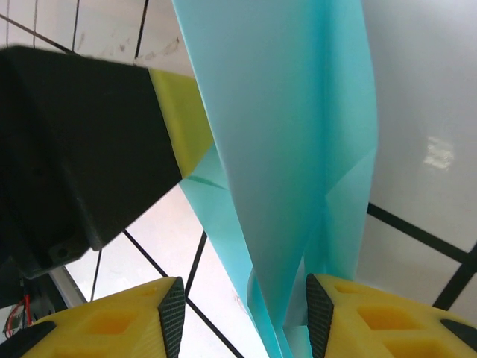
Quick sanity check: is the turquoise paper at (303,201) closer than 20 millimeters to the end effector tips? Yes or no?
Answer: no
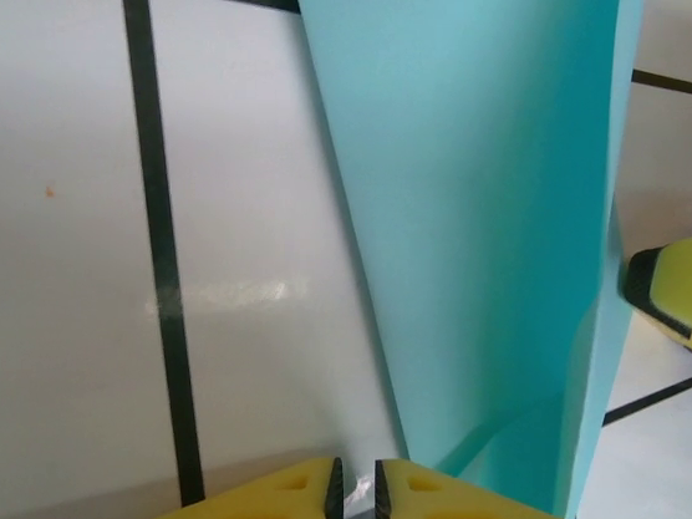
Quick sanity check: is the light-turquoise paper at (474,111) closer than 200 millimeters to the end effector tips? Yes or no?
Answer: yes
